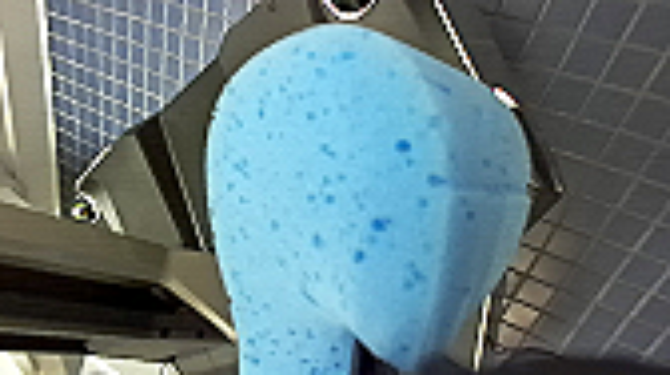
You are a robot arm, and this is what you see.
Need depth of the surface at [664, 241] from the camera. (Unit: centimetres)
50.8 centimetres.
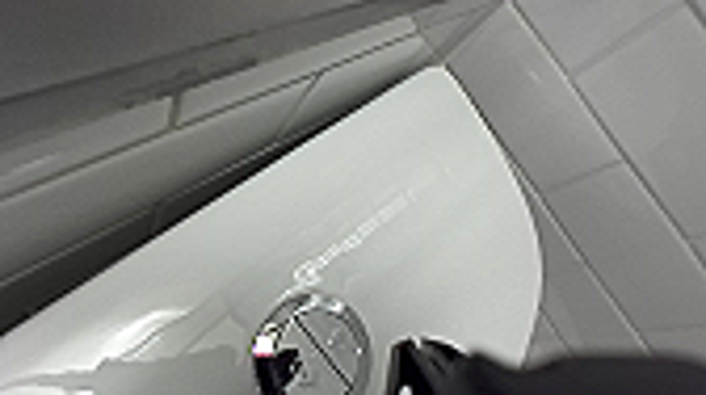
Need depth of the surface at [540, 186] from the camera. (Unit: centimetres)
34.6 centimetres.
